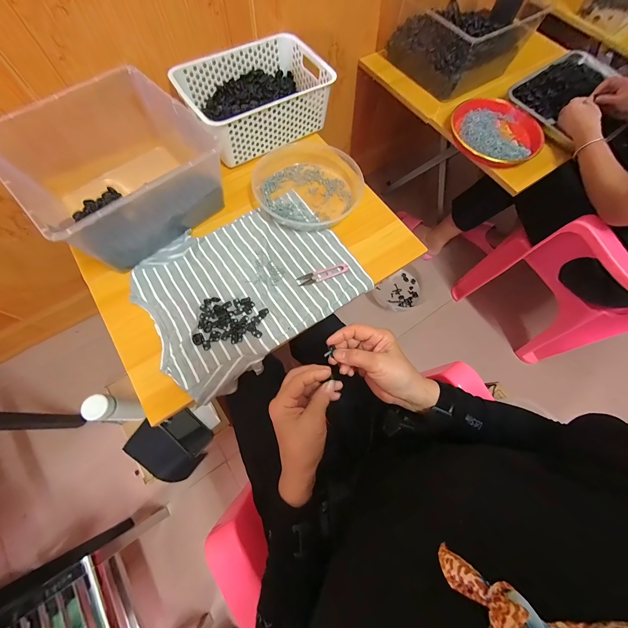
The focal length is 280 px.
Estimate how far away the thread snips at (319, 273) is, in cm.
53.2
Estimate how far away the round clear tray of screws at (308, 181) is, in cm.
60.2
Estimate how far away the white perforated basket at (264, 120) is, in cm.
62.6
